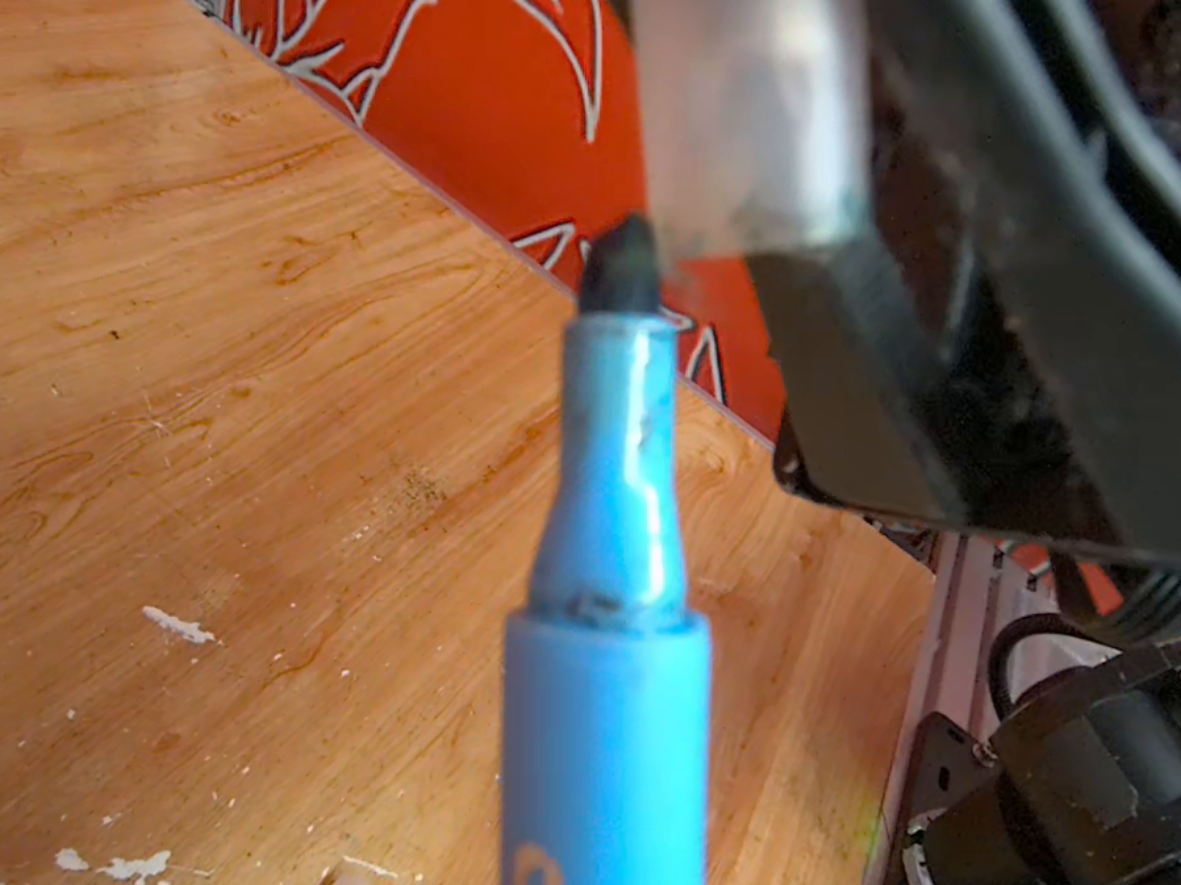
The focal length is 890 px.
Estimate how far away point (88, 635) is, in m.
0.33
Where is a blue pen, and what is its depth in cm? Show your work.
Pixel: (606, 856)
Edge pixels: (502, 764), (707, 769)
Size in the image = sqrt((707 - 502)^2 + (769 - 764)^2) = 205 px
True size ≈ 1.4 cm
Distance from the camera = focal length * true size / size in the image = 890 * 1.4 / 205 = 6.1 cm
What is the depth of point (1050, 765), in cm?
33.8
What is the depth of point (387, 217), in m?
0.60
